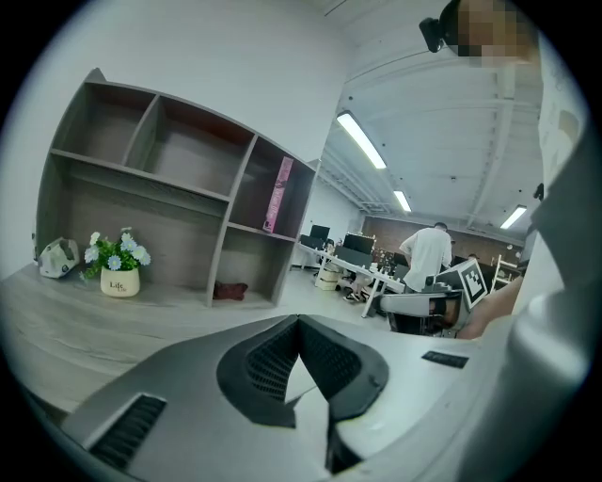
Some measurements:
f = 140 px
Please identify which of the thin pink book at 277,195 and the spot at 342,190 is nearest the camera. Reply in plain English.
Of the two, the thin pink book at 277,195 and the spot at 342,190, the one nearest the camera is the thin pink book at 277,195.
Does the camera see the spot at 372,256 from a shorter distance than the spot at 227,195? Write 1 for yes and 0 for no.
0
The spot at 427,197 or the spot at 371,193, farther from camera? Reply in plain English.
Between the spot at 427,197 and the spot at 371,193, the object deeper in the scene is the spot at 371,193.
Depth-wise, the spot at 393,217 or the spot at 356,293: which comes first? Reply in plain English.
For the spot at 393,217 versus the spot at 356,293, closer to the camera is the spot at 356,293.
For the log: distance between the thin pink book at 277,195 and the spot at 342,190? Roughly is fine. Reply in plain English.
A straight line from the thin pink book at 277,195 to the spot at 342,190 would be 14 ft long.
